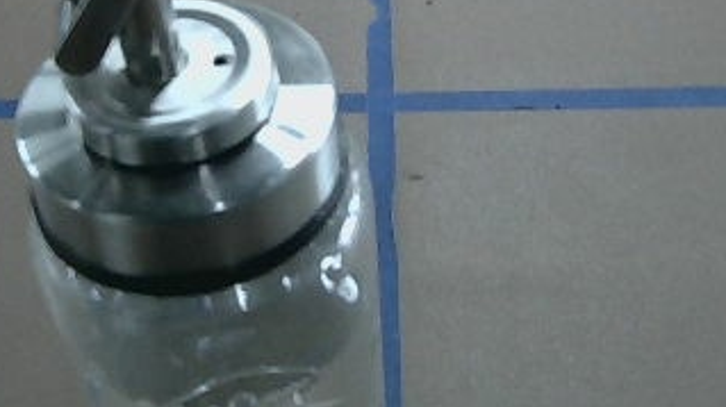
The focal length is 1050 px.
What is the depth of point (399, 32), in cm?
42.3
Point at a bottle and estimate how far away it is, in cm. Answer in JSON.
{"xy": [196, 178], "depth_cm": 15.4}
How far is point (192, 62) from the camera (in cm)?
16.1
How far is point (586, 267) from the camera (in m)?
0.34
